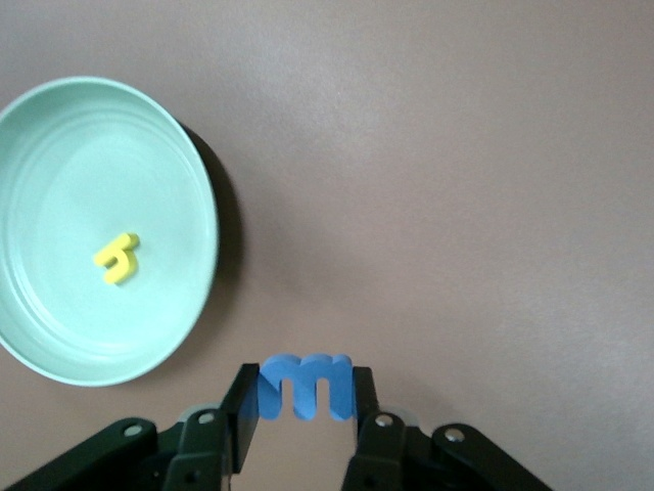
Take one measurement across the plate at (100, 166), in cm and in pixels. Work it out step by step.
Physical size ≈ 19.2 cm
Opposite edges: (109, 80), (109, 384)
Size in the image = 384 - 80 = 304 px
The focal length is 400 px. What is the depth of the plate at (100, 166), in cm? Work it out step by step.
Depth = focal length · physical size / size in the image = 400 · 19.2 / 304 = 25.3 cm
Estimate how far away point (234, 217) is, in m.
0.261
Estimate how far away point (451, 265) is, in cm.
23.4
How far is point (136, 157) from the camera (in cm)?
27.1
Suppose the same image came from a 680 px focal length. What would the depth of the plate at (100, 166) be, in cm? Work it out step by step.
Depth = focal length · physical size / size in the image = 680 · 19.2 / 304 = 42.9 cm
